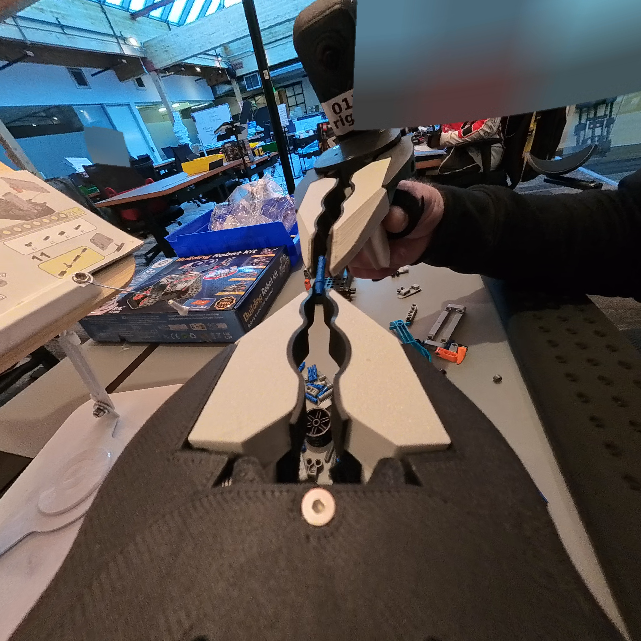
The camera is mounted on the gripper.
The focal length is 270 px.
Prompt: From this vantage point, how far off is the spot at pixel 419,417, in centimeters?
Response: 7.0

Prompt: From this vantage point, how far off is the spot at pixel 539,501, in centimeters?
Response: 5.3

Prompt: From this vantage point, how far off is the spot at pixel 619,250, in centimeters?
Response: 28.5

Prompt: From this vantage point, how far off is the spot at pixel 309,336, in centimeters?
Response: 38.7

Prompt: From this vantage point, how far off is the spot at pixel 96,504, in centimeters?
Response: 5.3

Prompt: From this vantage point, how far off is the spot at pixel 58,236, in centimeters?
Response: 24.6

